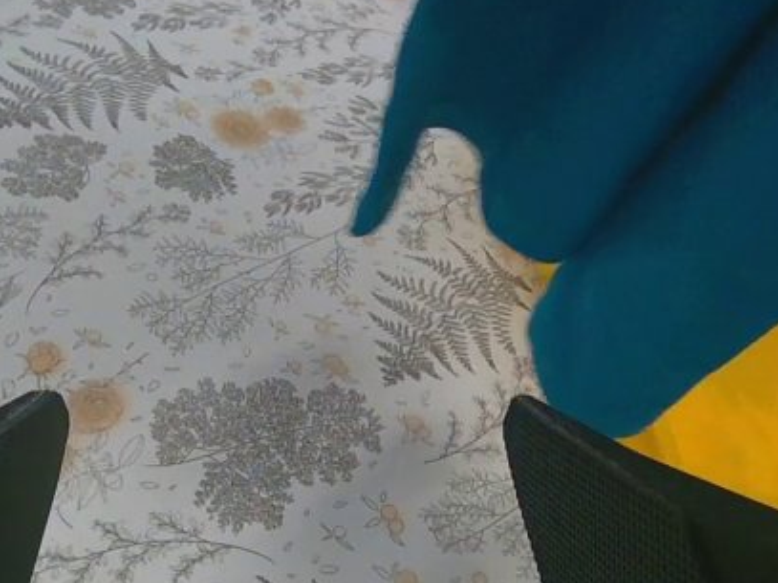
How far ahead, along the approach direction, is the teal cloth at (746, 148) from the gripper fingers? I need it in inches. 3.3 inches.
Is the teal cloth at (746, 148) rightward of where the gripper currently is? yes
